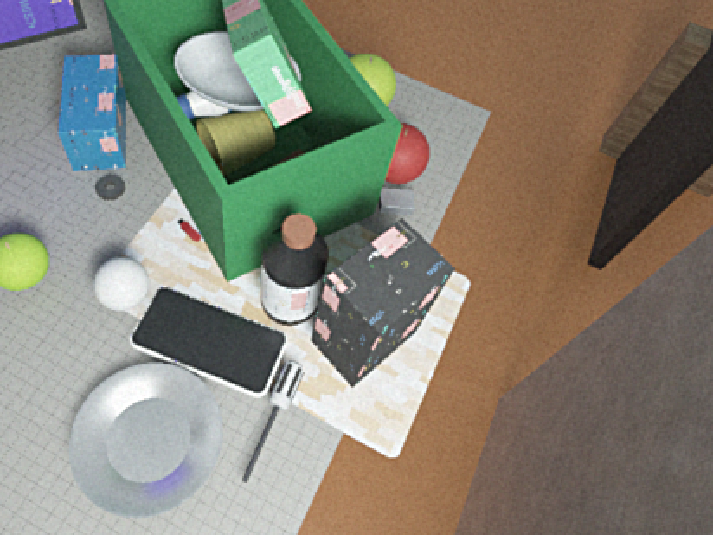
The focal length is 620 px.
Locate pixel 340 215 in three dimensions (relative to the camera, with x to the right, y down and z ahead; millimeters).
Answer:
(-20, -61, 717)

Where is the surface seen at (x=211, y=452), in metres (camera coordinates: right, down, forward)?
(-0.138, 0.174, 0.601)

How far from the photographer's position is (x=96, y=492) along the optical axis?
570 millimetres

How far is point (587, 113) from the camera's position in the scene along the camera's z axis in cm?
220.1

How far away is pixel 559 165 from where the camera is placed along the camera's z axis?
2.07 m

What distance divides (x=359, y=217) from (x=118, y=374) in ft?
1.05

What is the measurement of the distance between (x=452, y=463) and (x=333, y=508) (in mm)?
311

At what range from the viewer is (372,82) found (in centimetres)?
77.8

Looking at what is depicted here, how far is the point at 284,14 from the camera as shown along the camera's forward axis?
0.71 m

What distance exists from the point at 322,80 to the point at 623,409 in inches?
24.56

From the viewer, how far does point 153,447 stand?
23.84 inches

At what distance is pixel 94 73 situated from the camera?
0.71 metres

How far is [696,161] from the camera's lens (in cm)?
144.5
